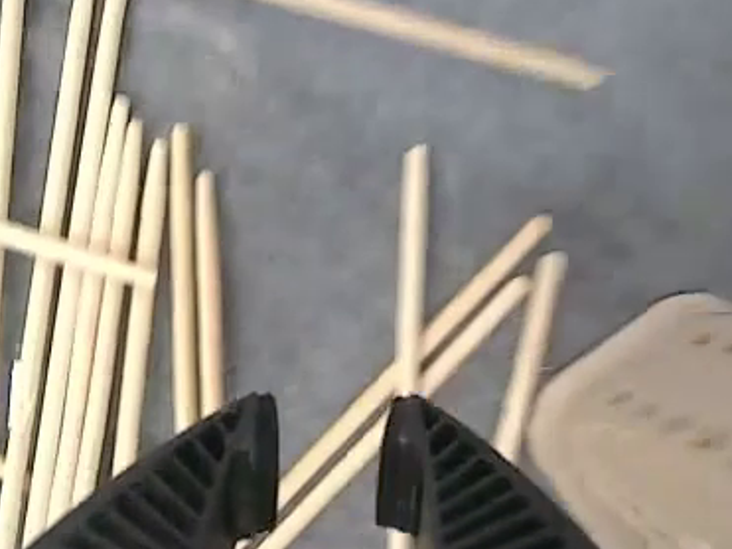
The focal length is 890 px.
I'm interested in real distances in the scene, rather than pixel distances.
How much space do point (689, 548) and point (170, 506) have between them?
0.353ft

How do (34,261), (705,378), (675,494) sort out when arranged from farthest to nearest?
(34,261) > (705,378) > (675,494)

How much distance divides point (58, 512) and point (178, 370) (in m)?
0.05

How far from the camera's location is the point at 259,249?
9.95 inches

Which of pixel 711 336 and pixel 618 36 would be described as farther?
pixel 618 36

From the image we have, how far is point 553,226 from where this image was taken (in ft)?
0.86

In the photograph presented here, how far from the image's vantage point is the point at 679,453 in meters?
0.19

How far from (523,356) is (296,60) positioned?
0.11 m

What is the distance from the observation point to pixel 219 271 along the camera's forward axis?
9.90 inches

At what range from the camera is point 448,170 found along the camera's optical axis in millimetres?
258

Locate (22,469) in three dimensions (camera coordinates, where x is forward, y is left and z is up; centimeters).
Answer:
(24.4, 9.5, -5.4)

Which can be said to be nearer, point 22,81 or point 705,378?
point 705,378

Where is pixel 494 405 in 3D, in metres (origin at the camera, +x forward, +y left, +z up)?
(0.260, -0.037, -0.038)

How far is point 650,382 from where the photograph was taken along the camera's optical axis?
22.8 cm

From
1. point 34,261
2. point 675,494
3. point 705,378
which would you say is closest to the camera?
point 675,494

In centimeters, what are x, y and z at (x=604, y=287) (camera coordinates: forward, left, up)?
(26.3, -7.0, -0.4)

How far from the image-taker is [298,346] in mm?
254

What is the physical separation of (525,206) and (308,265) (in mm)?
66

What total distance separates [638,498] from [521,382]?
0.221 feet

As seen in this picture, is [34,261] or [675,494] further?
[34,261]

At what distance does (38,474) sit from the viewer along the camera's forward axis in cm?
24.6

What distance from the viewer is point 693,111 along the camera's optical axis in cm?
26.6

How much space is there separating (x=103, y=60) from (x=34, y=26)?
0.02 meters
